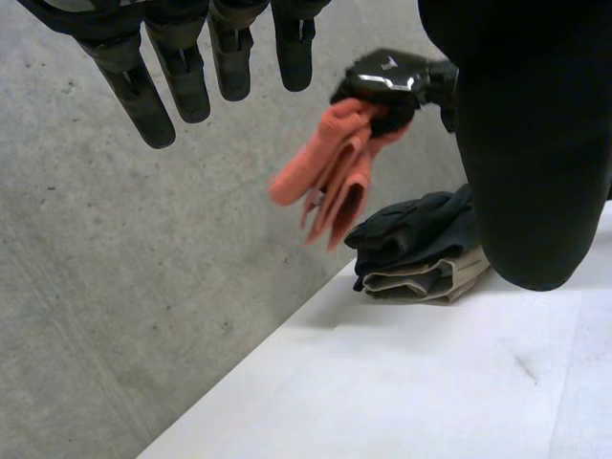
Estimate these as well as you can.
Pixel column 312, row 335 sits 26.8 inches from the camera.
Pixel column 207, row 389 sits 26.6 inches from the camera.
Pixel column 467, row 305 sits 20.7 inches from the camera.
